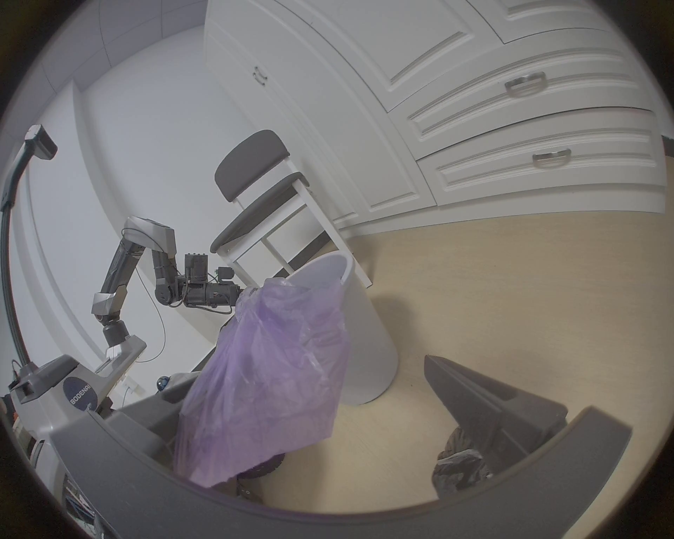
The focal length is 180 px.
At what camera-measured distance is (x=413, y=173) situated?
570 mm

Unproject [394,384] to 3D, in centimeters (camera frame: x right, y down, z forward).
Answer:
(10.8, 21.8, 30.5)

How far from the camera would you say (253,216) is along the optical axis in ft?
1.64

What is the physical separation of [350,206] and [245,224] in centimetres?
60.7

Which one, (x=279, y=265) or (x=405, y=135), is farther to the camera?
(x=279, y=265)

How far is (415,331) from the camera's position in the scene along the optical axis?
0.37 metres

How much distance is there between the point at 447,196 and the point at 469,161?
0.490ft

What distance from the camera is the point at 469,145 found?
0.37m

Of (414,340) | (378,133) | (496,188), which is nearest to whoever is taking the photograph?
(414,340)

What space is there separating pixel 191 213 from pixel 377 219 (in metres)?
1.17

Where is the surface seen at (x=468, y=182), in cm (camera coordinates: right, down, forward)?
(40.4, -27.0, 45.1)

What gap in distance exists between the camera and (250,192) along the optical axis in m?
1.12

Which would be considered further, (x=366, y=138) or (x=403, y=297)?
(x=366, y=138)

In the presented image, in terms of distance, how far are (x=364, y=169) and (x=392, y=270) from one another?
17.33 inches

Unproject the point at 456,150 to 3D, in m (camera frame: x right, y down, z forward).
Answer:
(0.343, -0.346, 0.406)

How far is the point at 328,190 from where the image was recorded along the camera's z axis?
98.5 centimetres

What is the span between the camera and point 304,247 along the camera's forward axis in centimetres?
140.1

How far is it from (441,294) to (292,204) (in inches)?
18.57

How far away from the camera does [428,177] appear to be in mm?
540

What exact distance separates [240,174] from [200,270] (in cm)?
61.7

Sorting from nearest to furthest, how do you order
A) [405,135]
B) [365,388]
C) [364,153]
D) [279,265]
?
[365,388]
[405,135]
[364,153]
[279,265]

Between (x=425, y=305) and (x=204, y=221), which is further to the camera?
(x=204, y=221)

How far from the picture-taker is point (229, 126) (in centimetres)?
99.5
